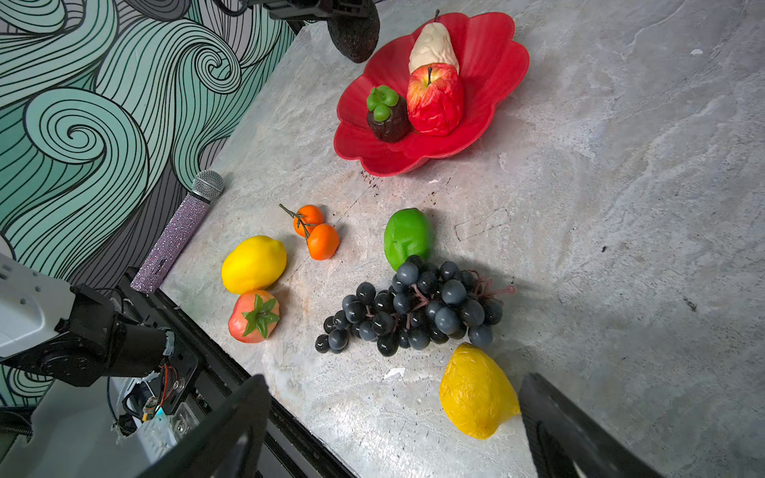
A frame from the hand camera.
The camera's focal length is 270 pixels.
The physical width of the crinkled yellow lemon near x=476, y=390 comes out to 4.8cm.
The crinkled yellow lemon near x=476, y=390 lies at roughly 17.6cm from the camera.
